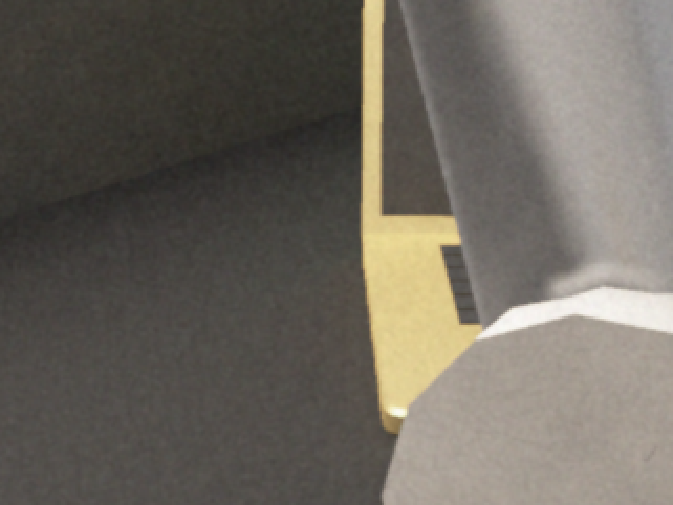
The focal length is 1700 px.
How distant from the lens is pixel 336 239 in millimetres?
908

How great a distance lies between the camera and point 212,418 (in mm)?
689

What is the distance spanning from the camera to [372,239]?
87.1cm

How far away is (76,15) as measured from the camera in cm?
94.4

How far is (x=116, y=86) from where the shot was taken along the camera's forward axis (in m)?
0.983

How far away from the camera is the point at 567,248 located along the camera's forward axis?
228 millimetres

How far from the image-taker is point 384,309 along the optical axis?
777 millimetres

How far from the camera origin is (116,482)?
633 millimetres

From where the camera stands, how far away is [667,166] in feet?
0.732
